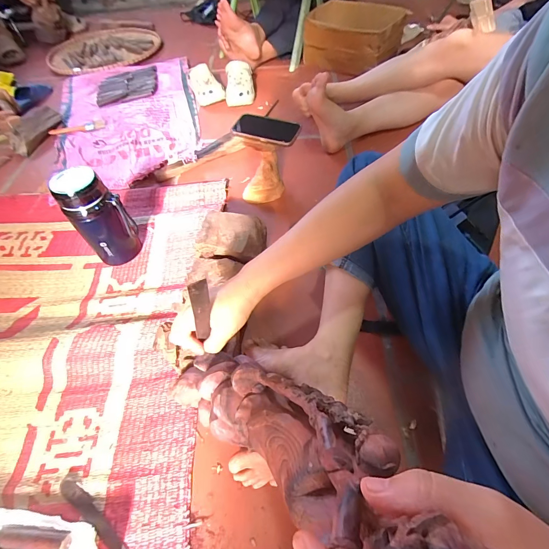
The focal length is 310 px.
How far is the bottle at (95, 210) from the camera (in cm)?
65.1
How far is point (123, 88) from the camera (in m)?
1.157
